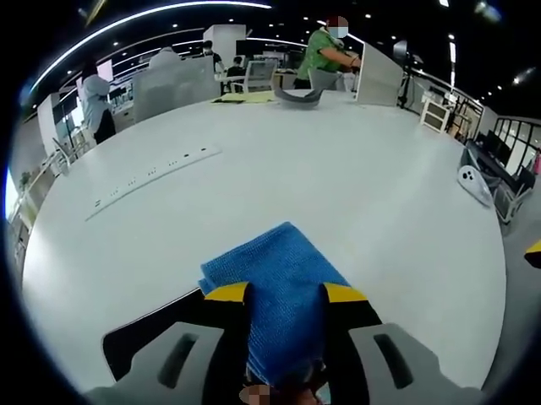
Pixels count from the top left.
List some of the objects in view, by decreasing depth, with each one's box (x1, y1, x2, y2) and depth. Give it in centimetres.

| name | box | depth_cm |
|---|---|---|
| white office chair | [231, 61, 277, 93] | 199.4 |
| white office chair | [309, 69, 347, 92] | 111.0 |
| white device | [356, 43, 403, 106] | 74.3 |
| gray curved plastic object | [274, 88, 324, 110] | 52.1 |
| white power strip | [85, 146, 221, 221] | 27.9 |

